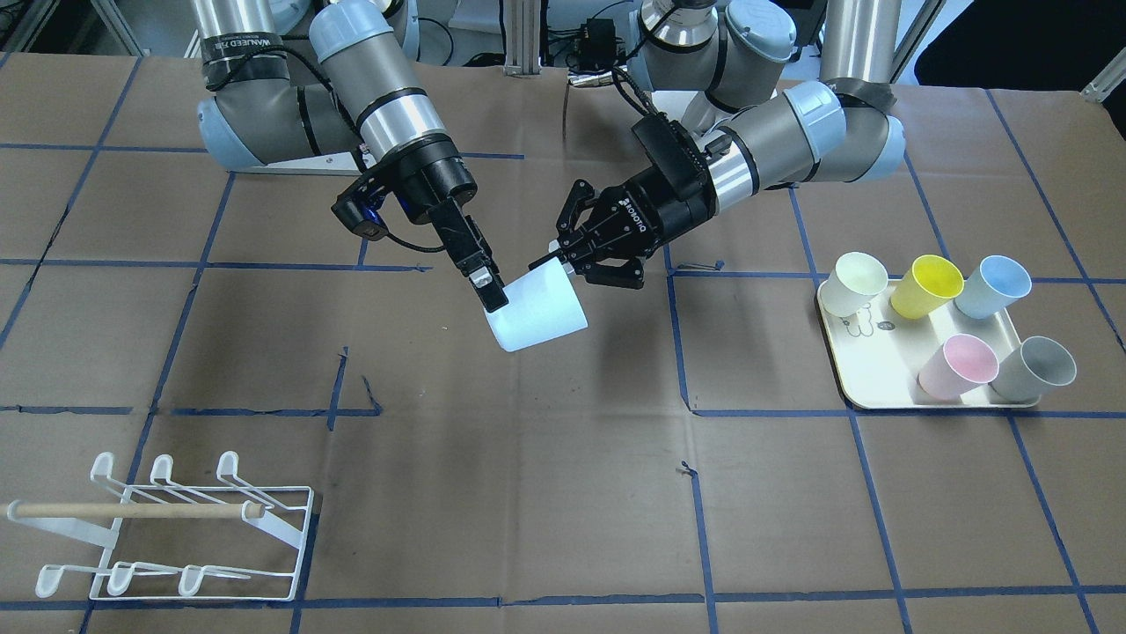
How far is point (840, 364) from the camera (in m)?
0.909
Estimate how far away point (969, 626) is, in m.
0.745
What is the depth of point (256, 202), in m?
1.013
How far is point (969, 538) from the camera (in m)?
0.798
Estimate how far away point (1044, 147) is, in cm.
116.9
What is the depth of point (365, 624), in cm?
71.4
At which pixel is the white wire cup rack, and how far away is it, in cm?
(135, 581), 71.5 cm
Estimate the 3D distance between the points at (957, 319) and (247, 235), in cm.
113.2
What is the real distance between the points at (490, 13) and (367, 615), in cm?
219.0
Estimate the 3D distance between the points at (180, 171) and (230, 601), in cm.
71.4
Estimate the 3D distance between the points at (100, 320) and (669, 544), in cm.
86.9
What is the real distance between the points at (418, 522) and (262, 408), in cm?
27.3
